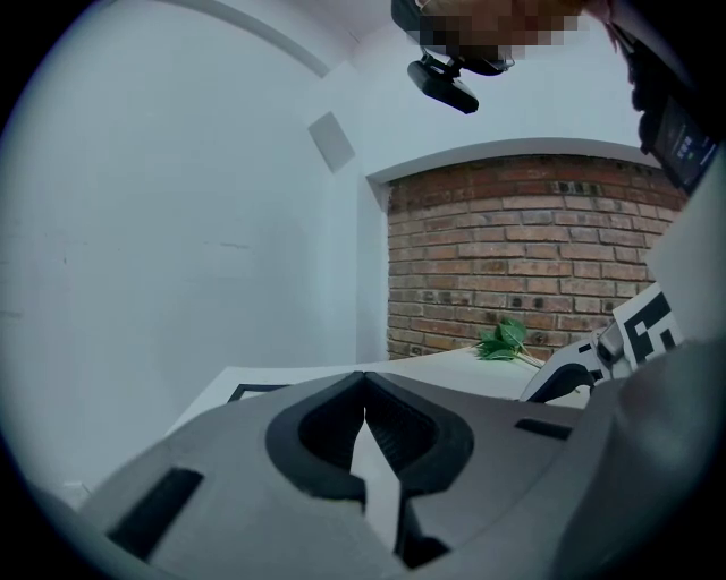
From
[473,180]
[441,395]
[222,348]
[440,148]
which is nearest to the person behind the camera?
[441,395]

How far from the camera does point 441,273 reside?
24.44 inches

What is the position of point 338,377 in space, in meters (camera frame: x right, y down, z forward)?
(-0.015, 0.056, 0.100)

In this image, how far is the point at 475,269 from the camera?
0.55m

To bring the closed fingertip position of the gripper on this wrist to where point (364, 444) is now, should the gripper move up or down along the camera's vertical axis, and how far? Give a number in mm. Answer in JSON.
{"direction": "down", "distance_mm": 147}

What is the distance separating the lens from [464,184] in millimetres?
547

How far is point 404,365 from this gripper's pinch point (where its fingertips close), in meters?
0.33

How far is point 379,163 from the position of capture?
1.956ft

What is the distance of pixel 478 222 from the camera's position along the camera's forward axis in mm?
531

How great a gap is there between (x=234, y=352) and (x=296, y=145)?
2.522 feet

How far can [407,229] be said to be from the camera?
70.0cm

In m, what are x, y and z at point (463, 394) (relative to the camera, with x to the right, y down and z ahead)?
(0.046, 0.048, 0.064)

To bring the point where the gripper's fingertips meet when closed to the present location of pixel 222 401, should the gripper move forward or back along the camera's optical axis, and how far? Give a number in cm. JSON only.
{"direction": "forward", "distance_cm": 10.0}

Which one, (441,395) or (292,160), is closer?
(441,395)

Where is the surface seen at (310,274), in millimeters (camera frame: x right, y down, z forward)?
(-193, -56, 623)

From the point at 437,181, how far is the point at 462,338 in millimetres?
637

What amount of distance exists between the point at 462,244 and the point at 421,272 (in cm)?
19.2

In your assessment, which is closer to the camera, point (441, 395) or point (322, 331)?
point (441, 395)

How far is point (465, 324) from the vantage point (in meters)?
0.57

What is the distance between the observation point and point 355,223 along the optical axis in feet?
2.04

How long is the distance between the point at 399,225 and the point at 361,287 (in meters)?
0.33

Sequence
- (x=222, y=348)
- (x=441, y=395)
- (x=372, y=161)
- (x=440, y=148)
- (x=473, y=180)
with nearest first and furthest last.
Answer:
(x=441, y=395) → (x=222, y=348) → (x=440, y=148) → (x=473, y=180) → (x=372, y=161)

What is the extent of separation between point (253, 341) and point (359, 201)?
2.023ft

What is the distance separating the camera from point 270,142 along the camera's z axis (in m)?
0.45

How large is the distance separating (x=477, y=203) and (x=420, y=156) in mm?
269

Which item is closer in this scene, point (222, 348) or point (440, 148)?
point (222, 348)

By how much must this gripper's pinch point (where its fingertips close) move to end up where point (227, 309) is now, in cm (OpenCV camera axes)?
(-37.6, 0.2, 28.7)
